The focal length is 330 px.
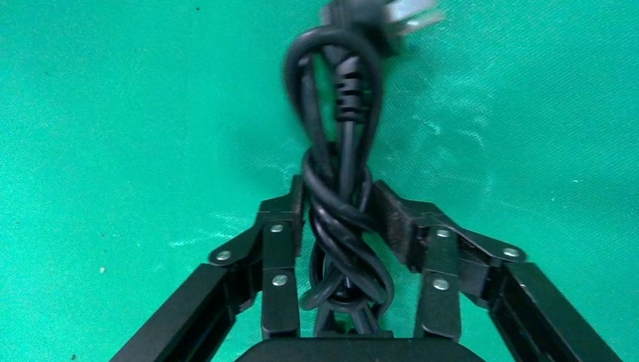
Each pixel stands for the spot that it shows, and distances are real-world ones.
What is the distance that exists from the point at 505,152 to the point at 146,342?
15.1cm

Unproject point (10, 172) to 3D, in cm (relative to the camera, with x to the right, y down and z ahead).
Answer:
(-17.9, -0.7, 18.8)

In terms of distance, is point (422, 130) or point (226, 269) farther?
point (422, 130)

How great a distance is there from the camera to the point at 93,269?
0.19 metres

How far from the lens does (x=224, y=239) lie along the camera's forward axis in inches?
6.86

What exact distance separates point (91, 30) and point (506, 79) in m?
0.20

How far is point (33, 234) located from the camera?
194 millimetres

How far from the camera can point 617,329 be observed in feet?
0.50

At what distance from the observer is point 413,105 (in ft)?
0.49

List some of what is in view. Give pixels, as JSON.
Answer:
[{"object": "data cable", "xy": [339, 188]}]

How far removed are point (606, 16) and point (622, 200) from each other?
0.252 ft

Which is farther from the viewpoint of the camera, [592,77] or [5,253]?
[5,253]

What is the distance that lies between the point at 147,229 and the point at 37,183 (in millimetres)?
72

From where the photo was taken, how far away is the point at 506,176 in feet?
0.48

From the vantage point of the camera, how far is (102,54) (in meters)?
0.17

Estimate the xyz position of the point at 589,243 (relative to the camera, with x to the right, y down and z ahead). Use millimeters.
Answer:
(122, 26, 147)

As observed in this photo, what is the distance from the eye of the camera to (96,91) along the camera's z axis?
0.17 m
